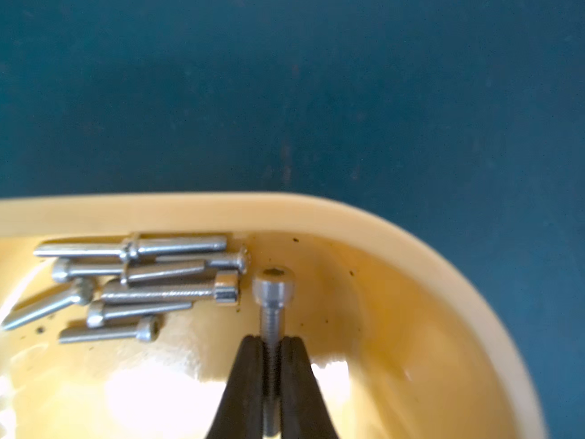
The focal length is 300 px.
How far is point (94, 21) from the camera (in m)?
0.12
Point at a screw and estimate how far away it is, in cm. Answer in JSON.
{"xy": [78, 294], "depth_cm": 10.9}
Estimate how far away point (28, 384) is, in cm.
11.6
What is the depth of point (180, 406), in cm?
11.8
